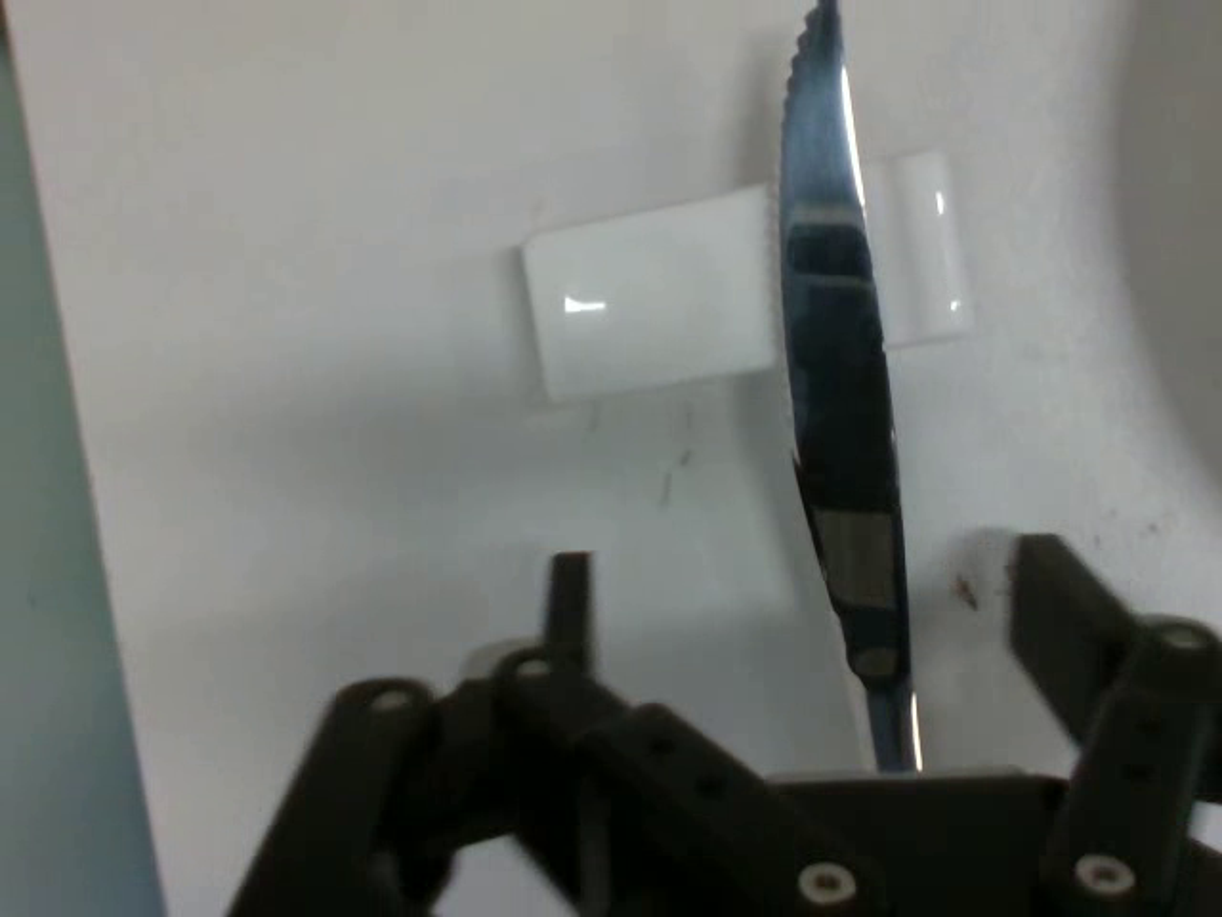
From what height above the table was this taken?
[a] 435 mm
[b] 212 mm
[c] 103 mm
[b] 212 mm
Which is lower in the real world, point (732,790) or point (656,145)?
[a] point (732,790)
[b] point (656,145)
[b] point (656,145)
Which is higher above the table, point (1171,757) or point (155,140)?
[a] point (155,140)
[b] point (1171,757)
[b] point (1171,757)
